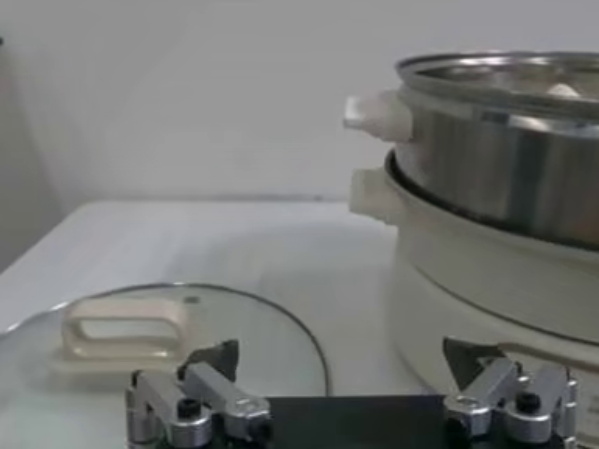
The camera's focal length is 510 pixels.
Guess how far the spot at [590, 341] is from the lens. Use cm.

It's roughly 27.1 cm from the lens.

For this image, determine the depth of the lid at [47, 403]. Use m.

Its depth is about 0.366 m.

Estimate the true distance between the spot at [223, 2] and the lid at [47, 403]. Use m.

Just about 0.504 m.

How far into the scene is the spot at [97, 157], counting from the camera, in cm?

73.6 cm or so.

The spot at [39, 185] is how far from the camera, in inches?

Close to 29.7 in.

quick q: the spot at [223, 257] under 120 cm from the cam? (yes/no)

yes

